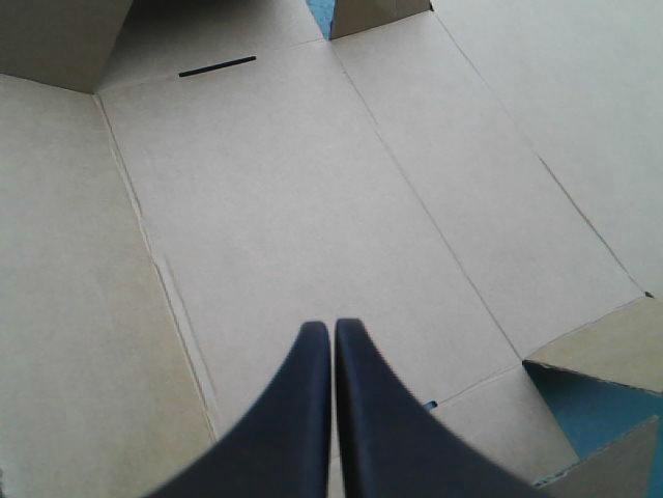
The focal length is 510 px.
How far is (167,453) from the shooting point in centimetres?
25.3

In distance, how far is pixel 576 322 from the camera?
32.7 cm

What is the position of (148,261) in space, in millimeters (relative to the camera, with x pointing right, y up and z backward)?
(-109, -23, -313)

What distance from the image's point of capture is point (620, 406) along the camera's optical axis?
1.006 ft

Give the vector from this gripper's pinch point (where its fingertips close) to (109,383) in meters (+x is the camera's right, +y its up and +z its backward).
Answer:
(-0.108, -0.047, -0.132)

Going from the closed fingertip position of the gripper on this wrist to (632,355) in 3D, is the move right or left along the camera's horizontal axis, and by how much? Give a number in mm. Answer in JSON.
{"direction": "right", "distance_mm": 152}

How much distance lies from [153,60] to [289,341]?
0.237 meters

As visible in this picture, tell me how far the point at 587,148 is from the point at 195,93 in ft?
0.983

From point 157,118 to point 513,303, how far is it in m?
0.271

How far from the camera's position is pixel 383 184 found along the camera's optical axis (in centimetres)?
35.9

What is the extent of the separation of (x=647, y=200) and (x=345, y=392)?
37.4 centimetres

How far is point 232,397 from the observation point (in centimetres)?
28.2

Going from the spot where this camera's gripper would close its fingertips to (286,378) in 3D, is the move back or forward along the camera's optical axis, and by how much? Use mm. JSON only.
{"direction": "back", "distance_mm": 30}

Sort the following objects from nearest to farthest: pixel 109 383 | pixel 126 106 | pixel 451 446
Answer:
1. pixel 451 446
2. pixel 109 383
3. pixel 126 106

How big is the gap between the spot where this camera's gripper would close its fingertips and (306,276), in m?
0.201

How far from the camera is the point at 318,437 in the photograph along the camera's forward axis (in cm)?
7.2

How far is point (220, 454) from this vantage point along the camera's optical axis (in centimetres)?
6.8

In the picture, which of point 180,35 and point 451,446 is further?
point 180,35

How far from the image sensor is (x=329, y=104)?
38.7 centimetres

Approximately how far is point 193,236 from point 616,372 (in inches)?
9.60

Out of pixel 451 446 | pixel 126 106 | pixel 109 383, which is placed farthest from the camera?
pixel 126 106

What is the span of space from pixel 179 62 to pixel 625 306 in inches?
14.01

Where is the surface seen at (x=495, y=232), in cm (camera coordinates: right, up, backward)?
(11.5, -0.6, -35.1)

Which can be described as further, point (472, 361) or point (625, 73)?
point (625, 73)

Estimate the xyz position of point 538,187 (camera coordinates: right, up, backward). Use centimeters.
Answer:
(15.3, 2.6, -37.4)

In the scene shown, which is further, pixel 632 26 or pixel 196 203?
pixel 632 26

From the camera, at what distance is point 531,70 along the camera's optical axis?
429mm
